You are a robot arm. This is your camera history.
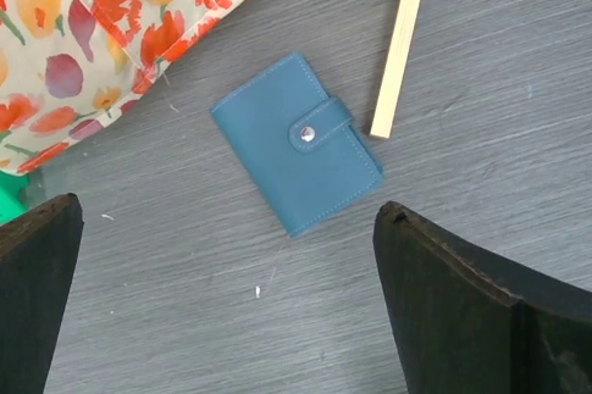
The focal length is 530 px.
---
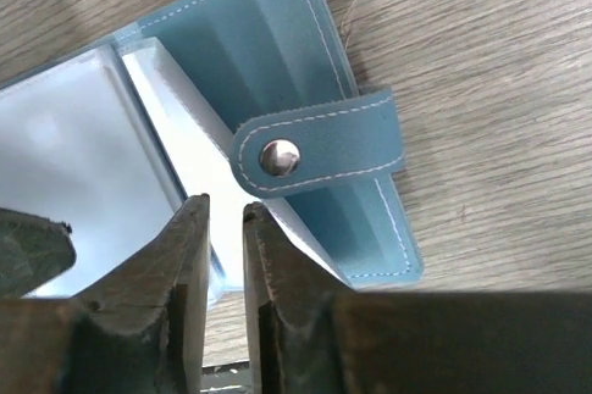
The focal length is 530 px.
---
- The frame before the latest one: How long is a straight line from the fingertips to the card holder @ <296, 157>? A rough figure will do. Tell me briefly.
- 20 centimetres away.
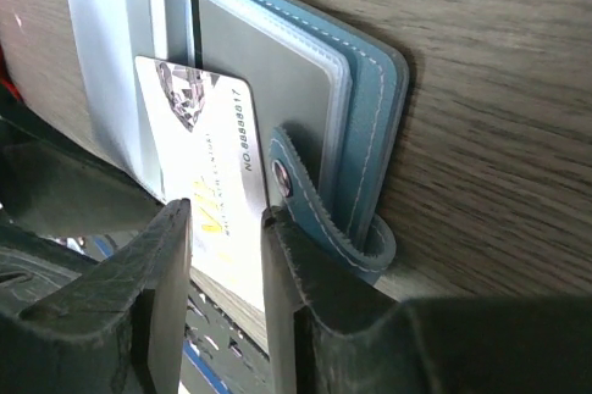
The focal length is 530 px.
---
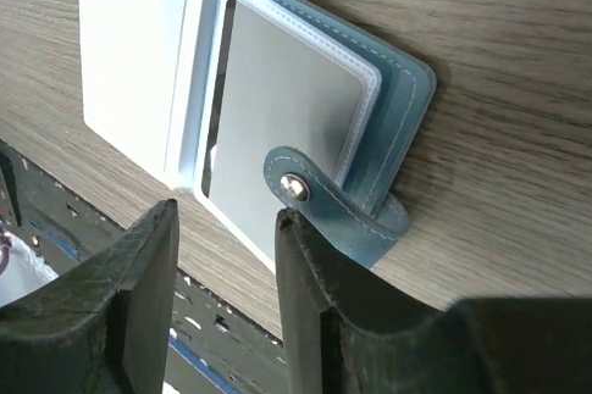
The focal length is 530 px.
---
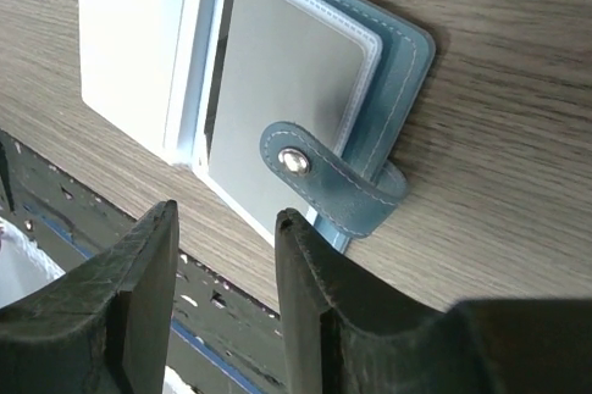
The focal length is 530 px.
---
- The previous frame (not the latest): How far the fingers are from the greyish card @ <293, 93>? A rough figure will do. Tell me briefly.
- roughly 4 centimetres
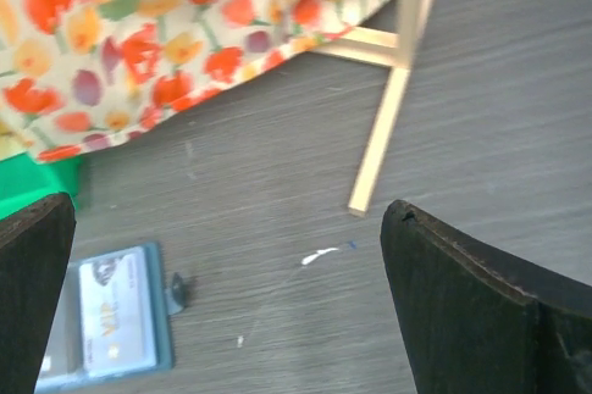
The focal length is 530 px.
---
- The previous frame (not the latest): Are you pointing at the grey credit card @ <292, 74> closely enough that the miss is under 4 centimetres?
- yep
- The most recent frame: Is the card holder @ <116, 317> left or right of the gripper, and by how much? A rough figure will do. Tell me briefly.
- Estimate: 9 centimetres left.
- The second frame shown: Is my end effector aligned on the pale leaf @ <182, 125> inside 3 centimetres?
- yep
